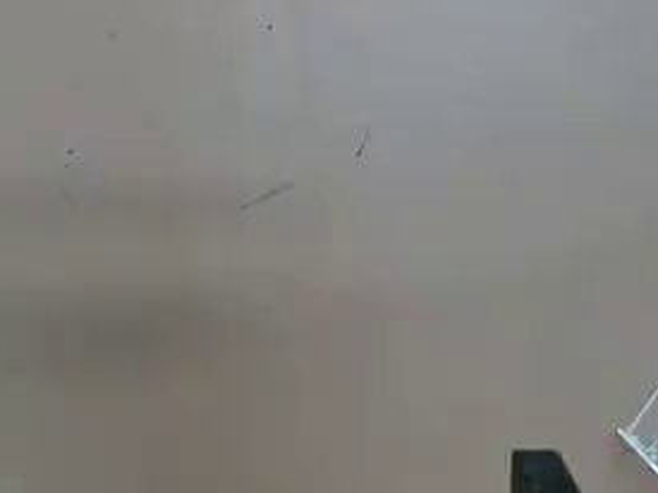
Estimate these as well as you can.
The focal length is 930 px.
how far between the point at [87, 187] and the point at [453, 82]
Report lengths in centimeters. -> 25.2 cm or so.
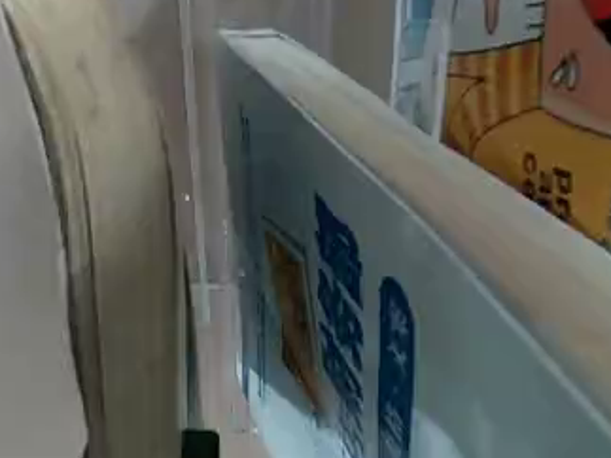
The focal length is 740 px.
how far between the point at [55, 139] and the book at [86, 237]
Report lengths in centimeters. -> 1.6 cm or so.
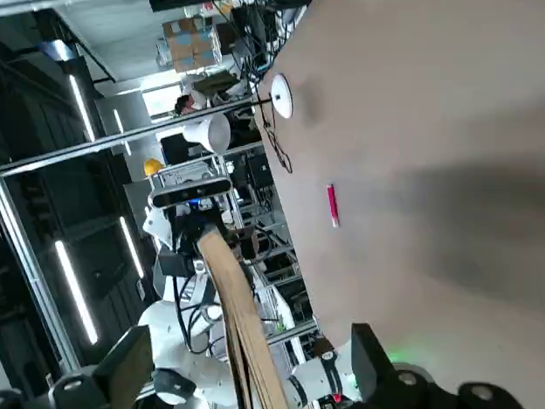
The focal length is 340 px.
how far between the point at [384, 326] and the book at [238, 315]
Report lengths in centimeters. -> 76.3 cm or so.
